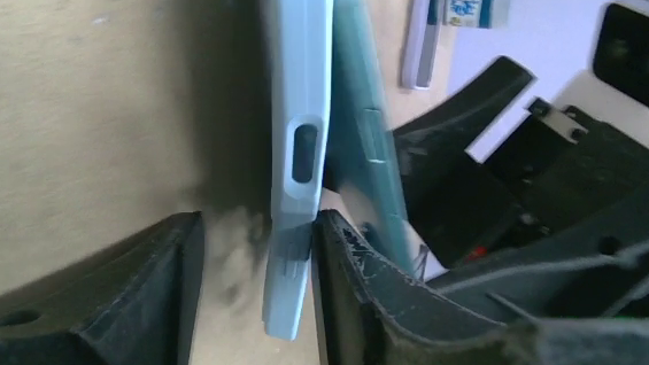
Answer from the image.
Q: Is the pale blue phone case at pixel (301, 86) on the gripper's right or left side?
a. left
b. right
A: b.
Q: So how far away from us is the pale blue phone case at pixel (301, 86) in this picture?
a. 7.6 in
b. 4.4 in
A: b.
